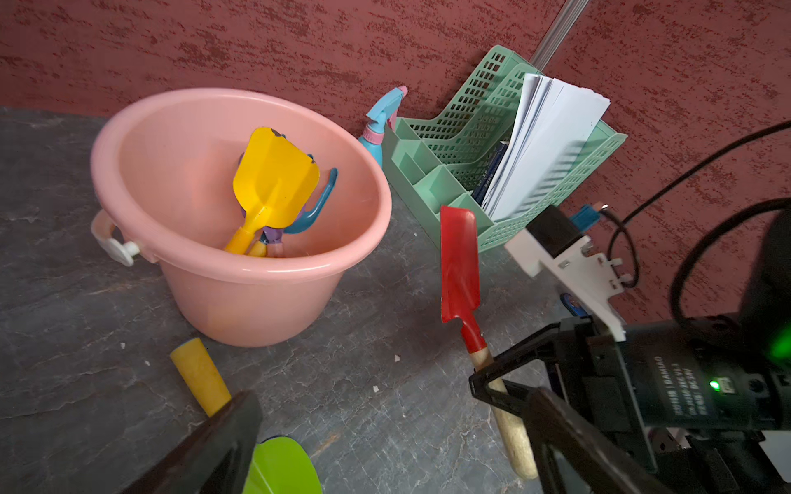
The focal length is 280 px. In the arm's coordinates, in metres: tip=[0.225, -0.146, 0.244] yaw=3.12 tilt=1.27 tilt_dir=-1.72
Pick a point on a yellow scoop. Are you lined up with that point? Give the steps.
Yellow scoop: at (276, 180)
Going straight down, the gripper lands at: (293, 484)
Error right in the image ≈ -0.089 m
Error up in the image ≈ 0.211 m
Image right, in the arm's axes = (cos(yaw), sin(yaw)) = (cos(3.12), sin(3.12)) = (-1.000, 0.022)
Image up, in the arm's axes = (-sin(yaw), cos(yaw)) = (-0.022, -1.000)
Move = error right × image right + error up × image up = -0.089 × (-1.000, 0.022) + 0.211 × (-0.022, -1.000) = (0.084, -0.213) m
New position = tip + move = (0.225, -0.146) + (0.084, -0.213) = (0.309, -0.359) m
Length of the move = √(0.084² + (-0.213)²) = 0.229 m
Lined up (within 0.02 m)? 0.229 ≥ 0.02, so no
